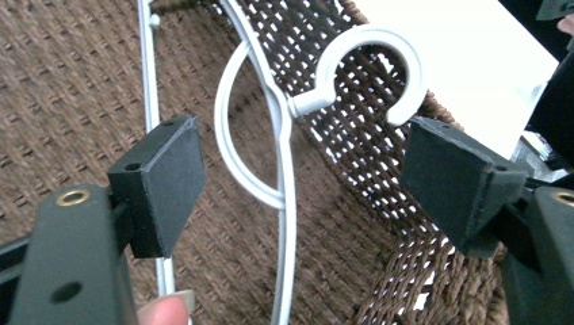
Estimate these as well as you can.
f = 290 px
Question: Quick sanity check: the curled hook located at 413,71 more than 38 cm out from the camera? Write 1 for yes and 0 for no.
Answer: 0

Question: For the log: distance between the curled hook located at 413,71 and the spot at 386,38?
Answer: approximately 2.5 cm

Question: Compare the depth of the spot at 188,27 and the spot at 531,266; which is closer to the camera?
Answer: the spot at 531,266

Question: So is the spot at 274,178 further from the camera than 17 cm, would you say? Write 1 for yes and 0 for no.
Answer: 1

